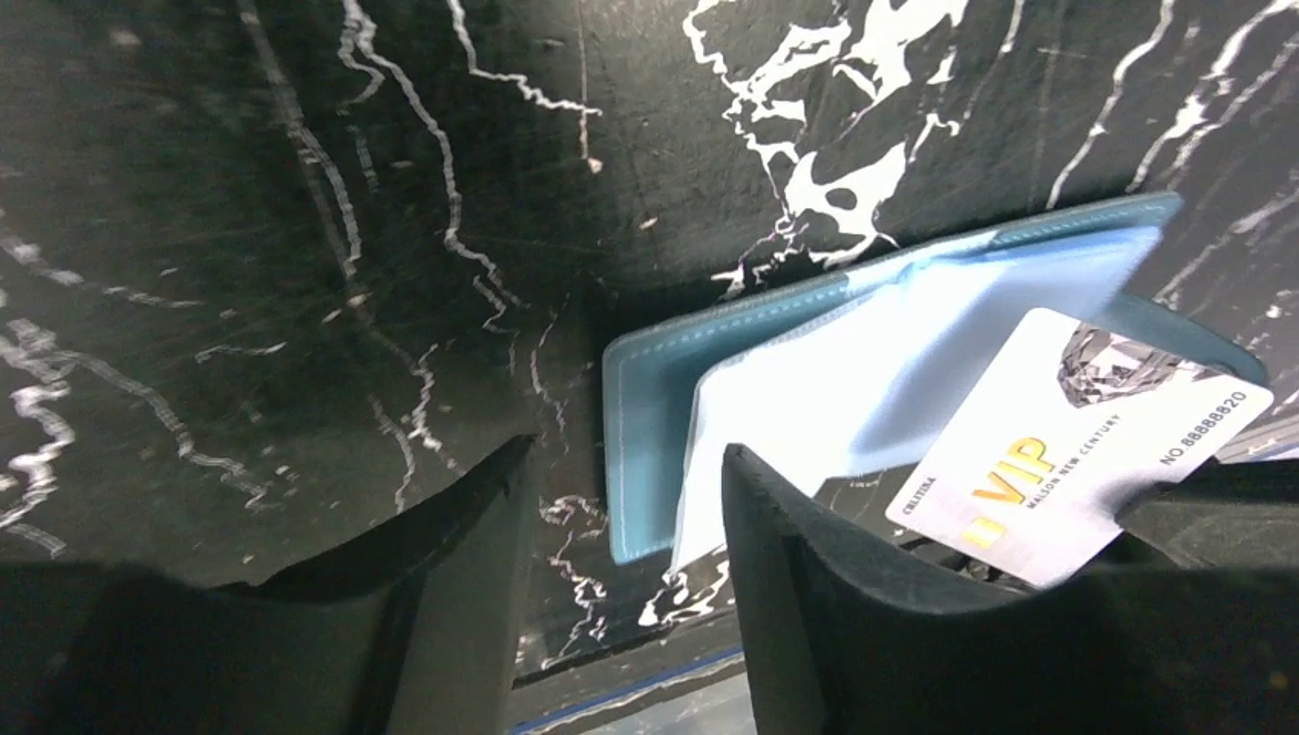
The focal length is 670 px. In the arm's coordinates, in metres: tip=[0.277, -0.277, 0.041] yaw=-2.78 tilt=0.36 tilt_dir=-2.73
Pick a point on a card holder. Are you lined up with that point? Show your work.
Card holder: pixel (660, 359)
Going straight down, the gripper lands at: (607, 406)
Offset right in the picture ≈ 0.012 m
Offset up in the picture ≈ 0.015 m
Picture right, in the arm's axes = (cos(yaw), sin(yaw)) = (cos(-2.78), sin(-2.78)) = (-0.935, -0.354)
Picture up, in the arm's axes = (-sin(yaw), cos(yaw)) = (0.354, -0.935)
Move = offset right × picture right + offset up × picture up = 0.012 × (-0.935, -0.354) + 0.015 × (0.354, -0.935) = (-0.006, -0.018) m
New position = tip + move = (0.277, -0.277) + (-0.006, -0.018) = (0.271, -0.295) m
Length of the move = √((-0.006)² + (-0.018)²) = 0.019 m
Lined up (within 0.02 m)? 0.019 < 0.02, so yes
